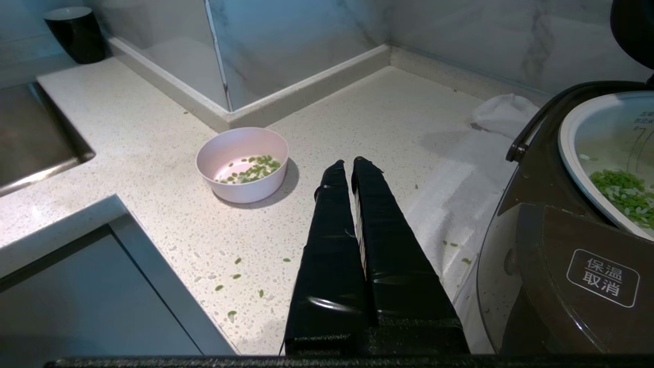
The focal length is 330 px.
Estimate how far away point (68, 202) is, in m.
0.422
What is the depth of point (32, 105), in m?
0.707
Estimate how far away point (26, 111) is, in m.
0.706
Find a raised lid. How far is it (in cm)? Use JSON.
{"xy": [633, 30], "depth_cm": 26.4}
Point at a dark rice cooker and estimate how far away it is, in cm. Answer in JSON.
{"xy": [562, 266], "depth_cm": 13.2}
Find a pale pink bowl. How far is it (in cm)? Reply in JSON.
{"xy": [245, 191], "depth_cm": 39.2}
